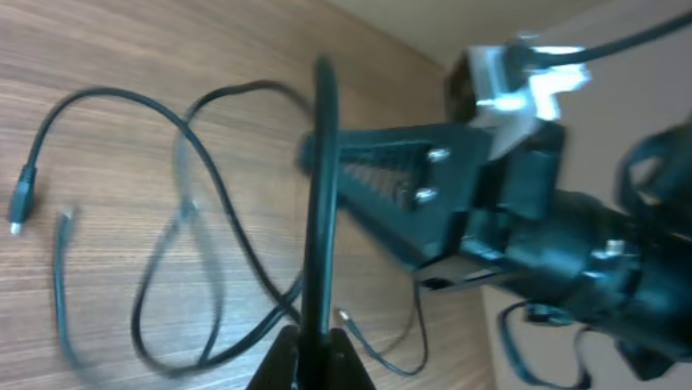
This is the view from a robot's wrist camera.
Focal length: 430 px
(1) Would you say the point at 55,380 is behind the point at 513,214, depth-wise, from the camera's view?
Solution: yep
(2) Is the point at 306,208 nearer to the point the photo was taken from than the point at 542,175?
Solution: nope
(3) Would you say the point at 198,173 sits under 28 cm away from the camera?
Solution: nope
